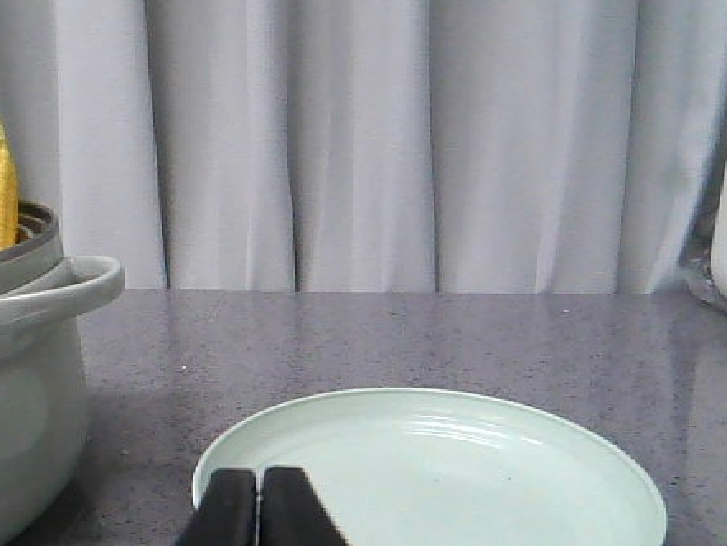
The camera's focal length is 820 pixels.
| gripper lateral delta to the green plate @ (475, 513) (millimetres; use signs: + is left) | -98 |
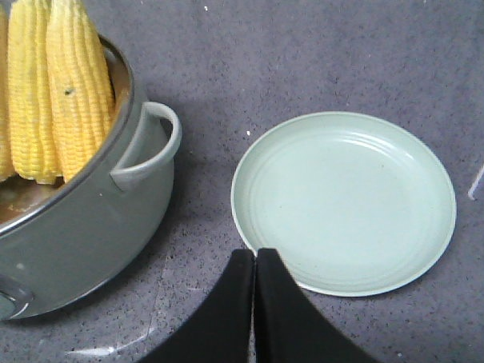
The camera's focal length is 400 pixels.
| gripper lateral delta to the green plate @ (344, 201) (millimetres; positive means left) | -86 |
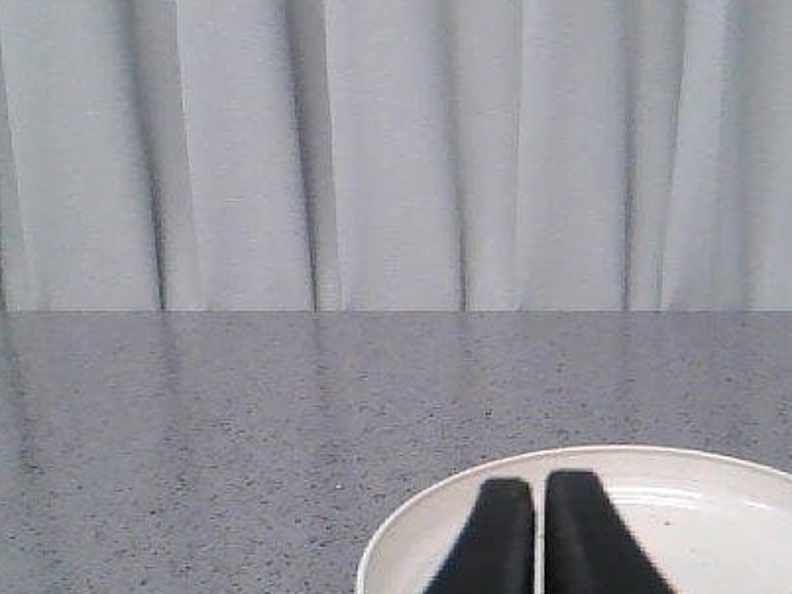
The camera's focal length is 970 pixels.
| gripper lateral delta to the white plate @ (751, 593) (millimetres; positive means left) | -83 |
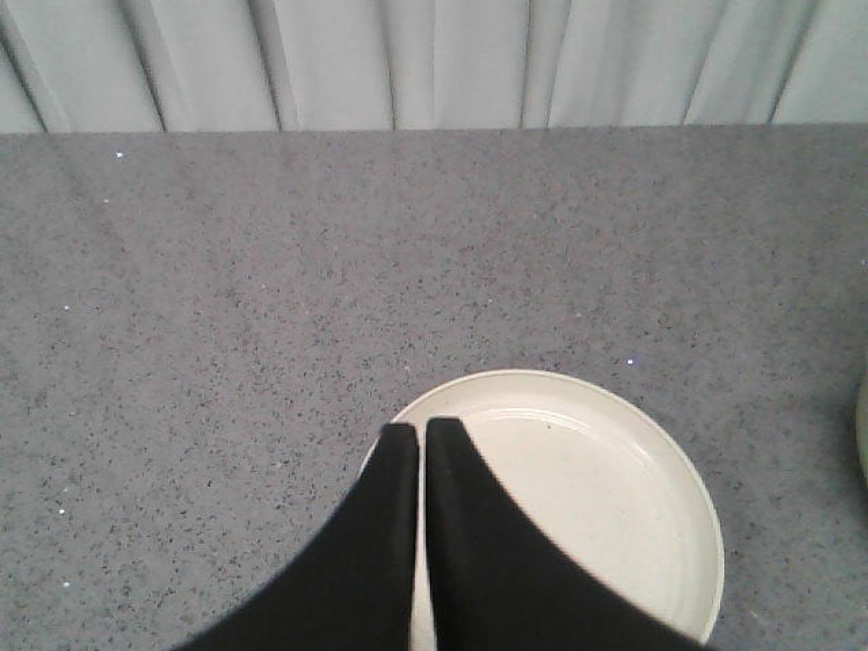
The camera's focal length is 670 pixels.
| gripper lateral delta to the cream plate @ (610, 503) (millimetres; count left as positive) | -112 |
